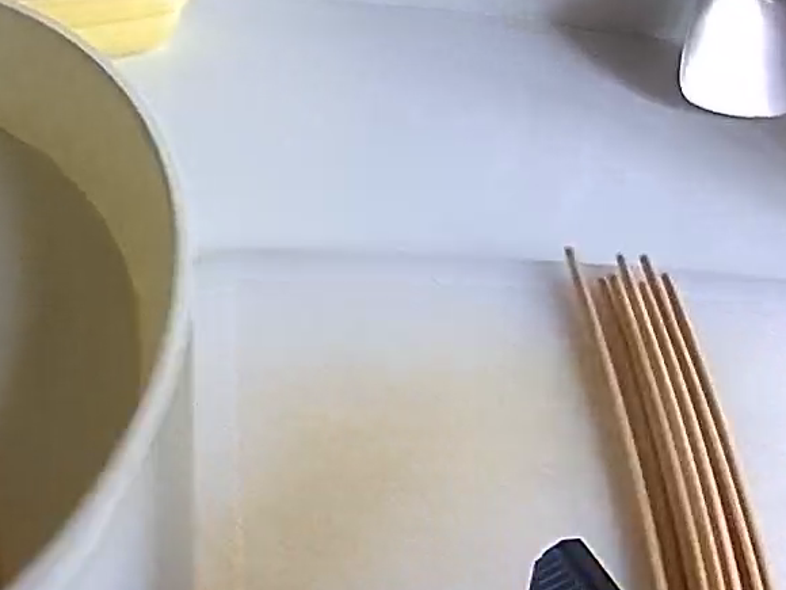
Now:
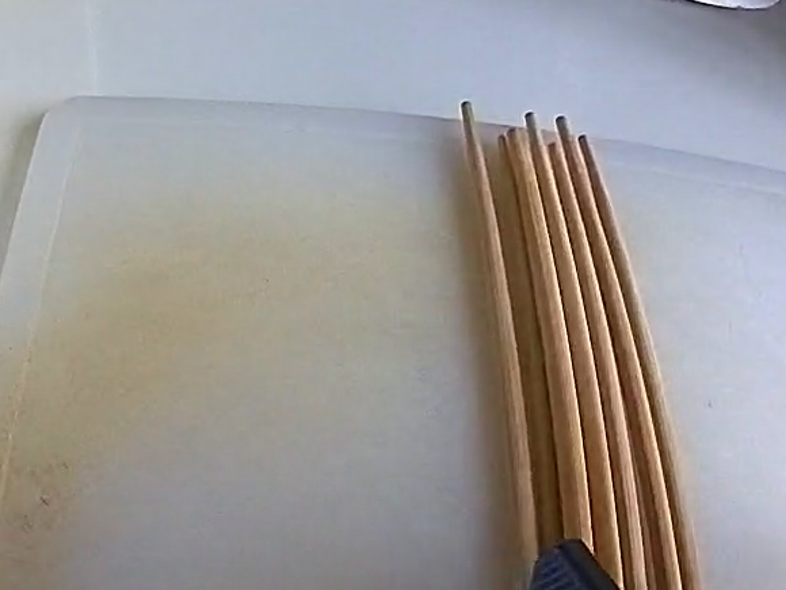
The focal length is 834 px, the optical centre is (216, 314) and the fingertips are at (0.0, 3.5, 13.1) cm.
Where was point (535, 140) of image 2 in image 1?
[629, 281]
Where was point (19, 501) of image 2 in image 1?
out of view
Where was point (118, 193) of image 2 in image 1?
[287, 355]
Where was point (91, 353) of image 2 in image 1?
[296, 514]
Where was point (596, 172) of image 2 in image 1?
[679, 307]
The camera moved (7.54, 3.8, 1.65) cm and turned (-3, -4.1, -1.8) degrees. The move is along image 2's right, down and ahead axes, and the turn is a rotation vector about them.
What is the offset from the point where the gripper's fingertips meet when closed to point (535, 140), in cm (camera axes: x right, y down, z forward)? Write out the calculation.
Match in image 1: (629, 281)
Lens distortion: too large to triangulate
Estimated depth ≈ 27.6 cm
Right of the camera ≈ 11.4 cm
Down from the camera ≈ -6.2 cm
Offset = (right, down, depth) - fingertips = (11.4, -6.2, 27.6) - (0.0, 3.5, 13.1) = (11.4, -9.7, 14.5) cm
Between the fingers? no
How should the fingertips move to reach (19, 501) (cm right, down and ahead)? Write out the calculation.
Match in image 1: out of view, so can't triangulate
Estimated depth ≈ 20.6 cm
Right of the camera ≈ -5.0 cm
Down from the camera ≈ 4.8 cm
Offset = (right, down, depth) - fingertips = (-5.0, 4.8, 20.6) - (0.0, 3.5, 13.1) = (-5.0, 1.3, 7.5) cm
Between the fingers? no
